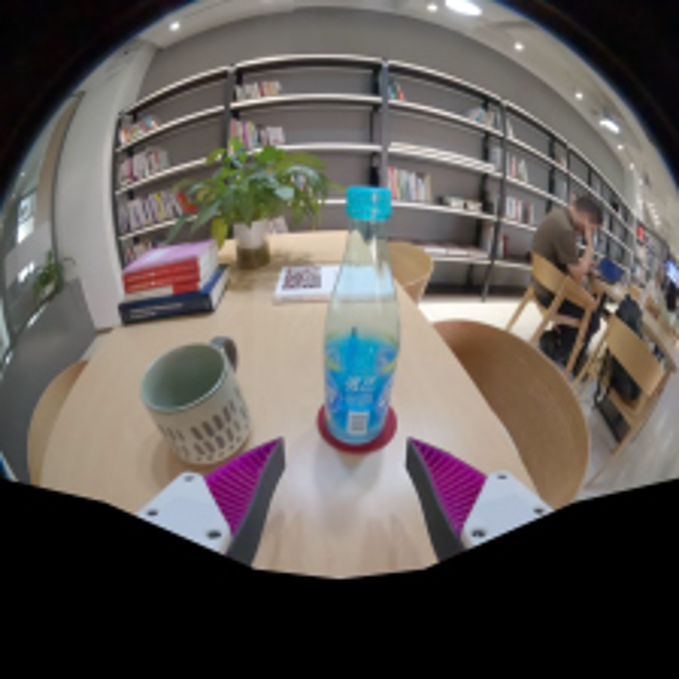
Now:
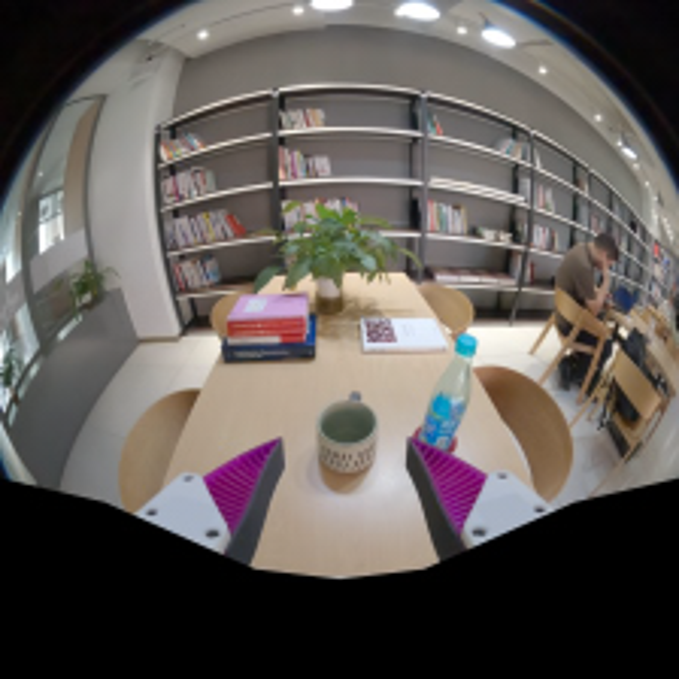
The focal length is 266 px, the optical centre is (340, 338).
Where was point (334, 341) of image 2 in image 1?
[245, 293]
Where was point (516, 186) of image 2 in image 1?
[487, 155]
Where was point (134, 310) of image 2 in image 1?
[91, 299]
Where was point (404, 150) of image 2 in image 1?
[365, 118]
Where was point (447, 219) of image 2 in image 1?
[409, 187]
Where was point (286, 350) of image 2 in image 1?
[179, 302]
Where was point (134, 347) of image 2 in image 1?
[92, 338]
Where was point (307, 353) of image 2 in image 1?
[203, 304]
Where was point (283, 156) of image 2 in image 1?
[235, 127]
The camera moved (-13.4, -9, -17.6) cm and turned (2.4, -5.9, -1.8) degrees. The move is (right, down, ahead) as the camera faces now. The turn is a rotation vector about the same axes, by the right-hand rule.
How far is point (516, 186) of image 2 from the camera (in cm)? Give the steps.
In image 1: (487, 155)
Lens distortion: too large to triangulate
Estimated depth ≈ 176.6 cm
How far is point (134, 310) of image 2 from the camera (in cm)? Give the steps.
In image 1: (91, 299)
Lens distortion: too large to triangulate
Estimated depth ≈ 200.9 cm
